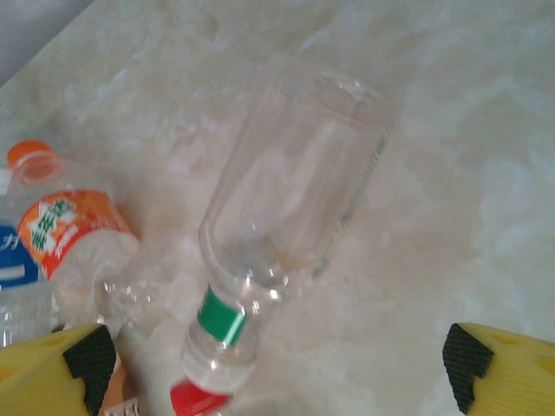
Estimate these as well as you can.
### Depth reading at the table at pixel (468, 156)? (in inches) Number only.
6.4

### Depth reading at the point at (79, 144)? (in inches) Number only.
10.8

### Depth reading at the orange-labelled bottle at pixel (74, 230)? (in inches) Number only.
7.9

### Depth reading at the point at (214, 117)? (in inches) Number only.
8.7

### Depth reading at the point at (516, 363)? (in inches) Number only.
2.7

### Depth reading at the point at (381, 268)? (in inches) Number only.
7.1

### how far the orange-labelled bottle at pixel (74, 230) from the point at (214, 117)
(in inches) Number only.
4.3

